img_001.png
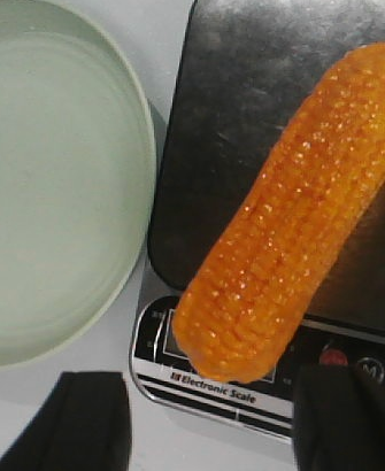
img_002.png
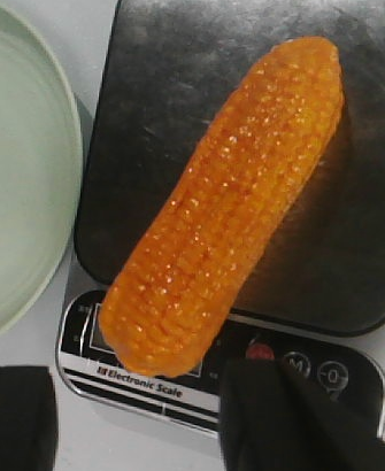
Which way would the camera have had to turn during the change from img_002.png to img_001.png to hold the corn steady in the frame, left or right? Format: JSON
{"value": "right"}
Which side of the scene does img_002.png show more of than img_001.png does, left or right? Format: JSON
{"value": "right"}
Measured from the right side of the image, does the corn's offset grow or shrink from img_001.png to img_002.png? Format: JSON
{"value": "grow"}
